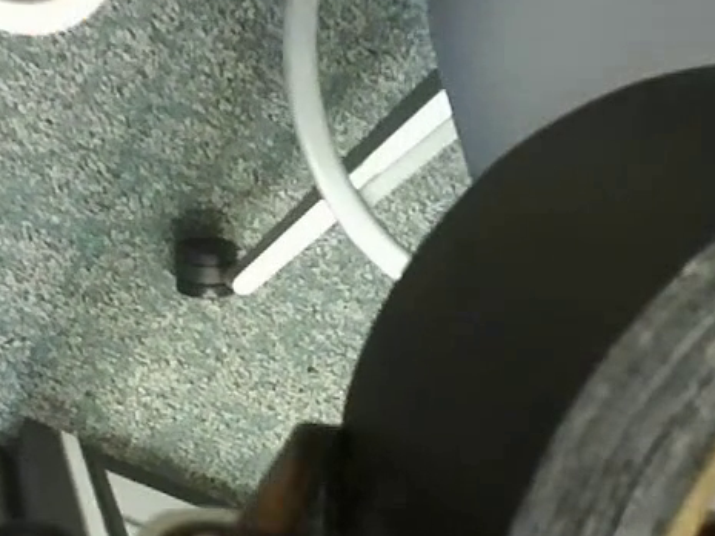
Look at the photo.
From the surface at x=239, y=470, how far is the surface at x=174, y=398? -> 109.2 centimetres
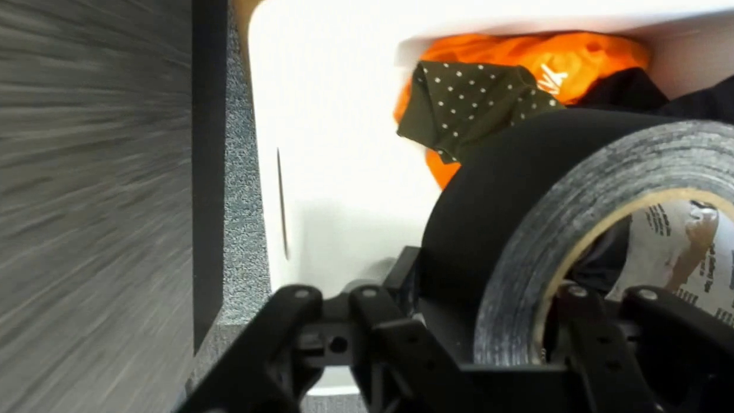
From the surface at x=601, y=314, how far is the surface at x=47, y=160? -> 48.9 centimetres
